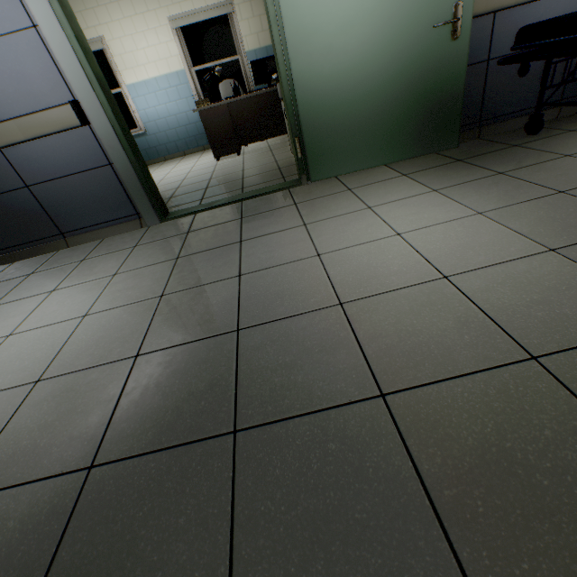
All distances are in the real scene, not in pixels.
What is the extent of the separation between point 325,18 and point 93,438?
3.02m

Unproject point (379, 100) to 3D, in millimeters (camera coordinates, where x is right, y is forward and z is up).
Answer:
(791, 2518, 1640)

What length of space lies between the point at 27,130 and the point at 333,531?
3.45 metres

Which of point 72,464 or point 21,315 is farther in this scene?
point 21,315

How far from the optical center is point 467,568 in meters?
0.60

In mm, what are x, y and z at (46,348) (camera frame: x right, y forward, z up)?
(-1346, 1604, -333)

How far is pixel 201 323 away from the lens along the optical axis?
1476mm

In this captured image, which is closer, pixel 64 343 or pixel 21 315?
pixel 64 343

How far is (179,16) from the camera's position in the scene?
573cm

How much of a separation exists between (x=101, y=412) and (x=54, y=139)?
261 centimetres

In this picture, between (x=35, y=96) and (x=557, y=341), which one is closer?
(x=557, y=341)

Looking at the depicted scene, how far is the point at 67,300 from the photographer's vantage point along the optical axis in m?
2.03

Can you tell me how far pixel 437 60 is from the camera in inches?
93.5

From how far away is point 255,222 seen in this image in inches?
96.3

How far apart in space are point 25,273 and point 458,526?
3.56m

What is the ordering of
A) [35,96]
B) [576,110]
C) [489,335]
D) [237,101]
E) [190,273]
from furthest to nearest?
1. [237,101]
2. [576,110]
3. [35,96]
4. [190,273]
5. [489,335]

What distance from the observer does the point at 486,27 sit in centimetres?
246

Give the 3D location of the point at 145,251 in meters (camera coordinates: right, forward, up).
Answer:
(-1.22, 2.46, 0.31)

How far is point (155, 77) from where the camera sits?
6.26 m

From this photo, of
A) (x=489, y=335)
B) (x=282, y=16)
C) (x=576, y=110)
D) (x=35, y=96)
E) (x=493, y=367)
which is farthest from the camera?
(x=576, y=110)

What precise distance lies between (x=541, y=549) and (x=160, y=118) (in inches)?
328

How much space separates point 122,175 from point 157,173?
3524mm

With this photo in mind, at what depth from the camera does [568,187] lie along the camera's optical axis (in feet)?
5.78
